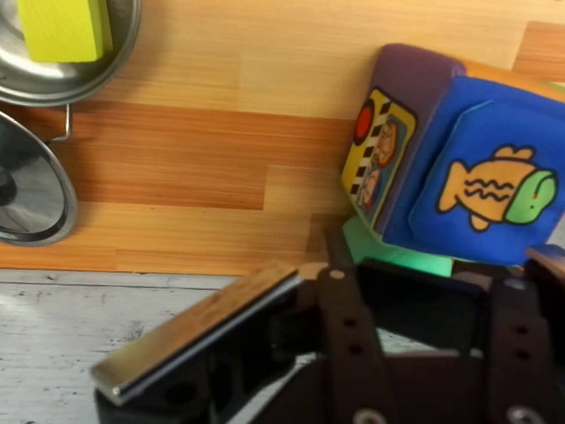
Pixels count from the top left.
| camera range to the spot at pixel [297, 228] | 11.2 inches. |
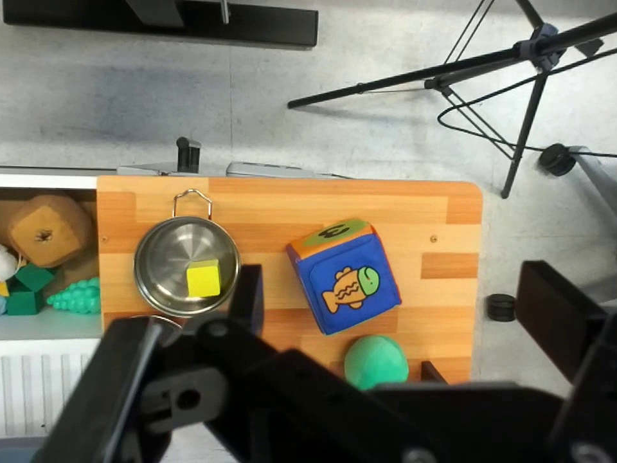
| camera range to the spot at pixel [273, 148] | 41.7 inches. |
